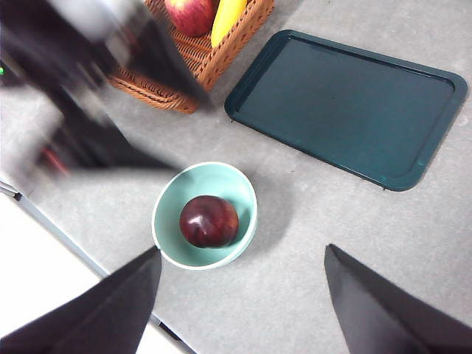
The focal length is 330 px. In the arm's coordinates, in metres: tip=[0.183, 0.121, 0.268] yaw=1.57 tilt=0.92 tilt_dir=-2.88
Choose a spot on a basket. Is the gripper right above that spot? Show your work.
Basket: at (217, 65)
Where the gripper would land: (321, 323)
Offset right in the image ~ -0.101 m
Offset up in the image ~ 0.330 m
Image right, in the arm's axes = (cos(yaw), sin(yaw)) = (cos(1.57), sin(1.57)) = (0.001, 1.000)
Image up, in the arm's axes = (-sin(yaw), cos(yaw)) = (-1.000, 0.001)
Move = offset right * image right + offset up * image up = -0.101 * (0.001, 1.000) + 0.330 * (-1.000, 0.001) = (-0.330, -0.101) m
New position = tip + move = (0.183, 0.121) + (-0.330, -0.101) = (-0.147, 0.020) m
Length of the move = sqrt((-0.330)**2 + (-0.101)**2) = 0.345 m
Lined up (within 0.02 m)? 0.345 >= 0.02, so no
